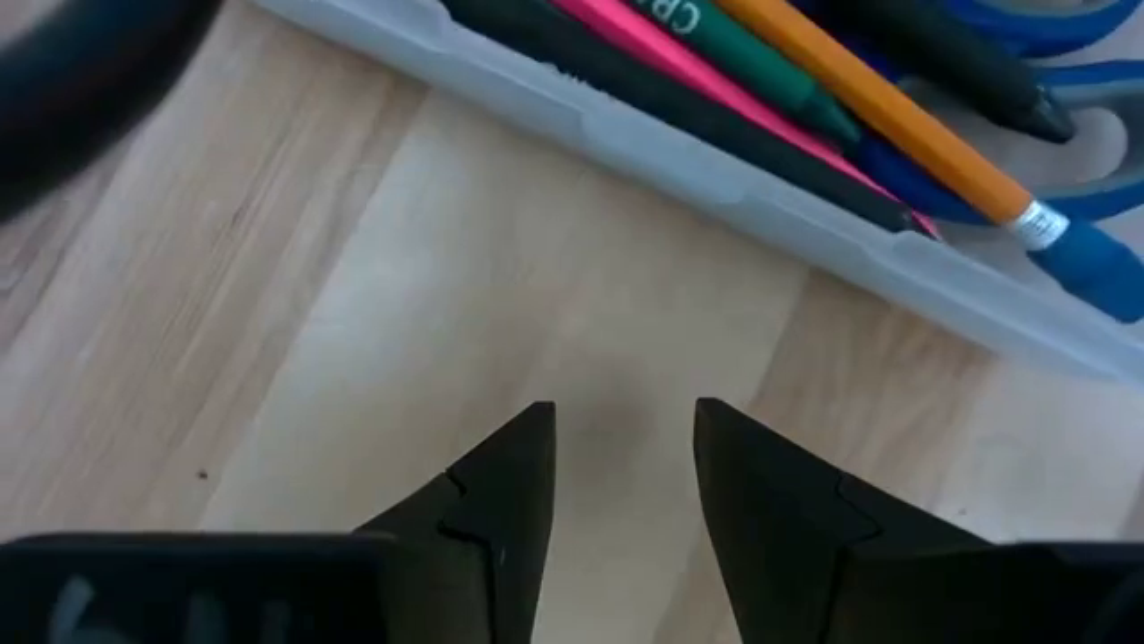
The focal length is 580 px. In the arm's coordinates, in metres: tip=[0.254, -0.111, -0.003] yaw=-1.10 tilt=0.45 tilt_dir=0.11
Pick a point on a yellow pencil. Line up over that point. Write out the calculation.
Yellow pencil: pixel (896, 117)
Going straight down, the gripper lands at: (617, 424)
Offset right in the picture ≈ 0.051 m
Offset up in the picture ≈ 0.060 m
Picture right, in the arm's axes = (cos(yaw), sin(yaw)) = (cos(-1.10), sin(-1.10)) = (0.454, -0.891)
Picture up, in the arm's axes = (-sin(yaw), cos(yaw)) = (0.891, 0.454)
Move = offset right * picture right + offset up * picture up = 0.051 * (0.454, -0.891) + 0.060 * (0.891, 0.454) = (0.077, -0.018) m
New position = tip + move = (0.254, -0.111) + (0.077, -0.018) = (0.331, -0.129) m
Distance to move = sqrt(0.077^2 + (-0.018)^2) = 0.079 m
Already lined up (within 0.02 m)? 0.079 >= 0.02, so no
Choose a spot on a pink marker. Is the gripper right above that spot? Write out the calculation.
Pink marker: pixel (705, 81)
Going straight down, the gripper lands at: (617, 424)
Offset right in the picture ≈ 0.014 m
Offset up in the picture ≈ 0.067 m
Picture right, in the arm's axes = (cos(yaw), sin(yaw)) = (cos(-1.10), sin(-1.10)) = (0.454, -0.891)
Picture up, in the arm's axes = (-sin(yaw), cos(yaw)) = (0.891, 0.454)
Move = offset right * picture right + offset up * picture up = 0.014 * (0.454, -0.891) + 0.067 * (0.891, 0.454) = (0.066, 0.018) m
New position = tip + move = (0.254, -0.111) + (0.066, 0.018) = (0.320, -0.093) m
Distance to move = sqrt(0.066^2 + 0.018^2) = 0.068 m
Lined up (within 0.02 m)? 0.068 >= 0.02, so no
